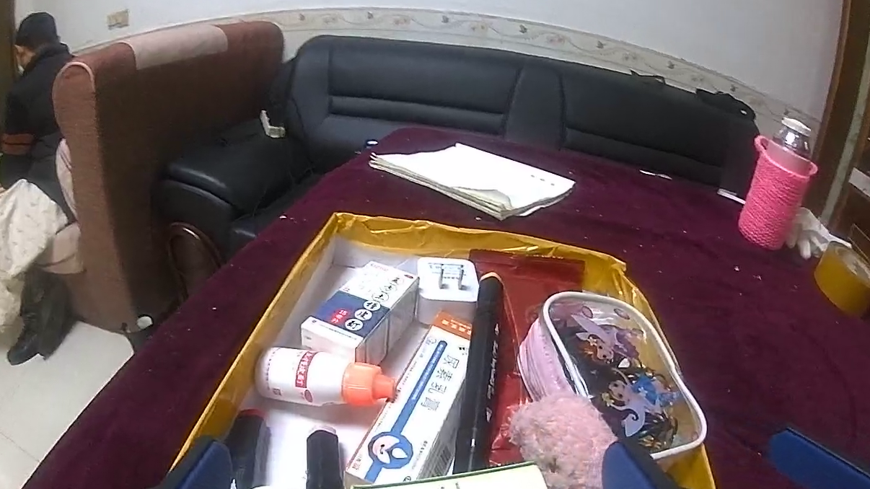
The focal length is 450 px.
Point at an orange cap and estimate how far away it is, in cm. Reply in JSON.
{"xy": [363, 384], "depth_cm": 20.5}
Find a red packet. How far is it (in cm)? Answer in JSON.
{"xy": [527, 273], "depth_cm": 30.5}
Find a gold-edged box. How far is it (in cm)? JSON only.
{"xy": [477, 234], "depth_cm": 31.8}
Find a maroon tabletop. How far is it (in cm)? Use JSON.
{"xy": [780, 345], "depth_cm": 30.9}
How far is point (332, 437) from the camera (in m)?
0.20
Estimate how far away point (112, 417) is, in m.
0.20
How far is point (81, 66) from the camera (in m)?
0.73
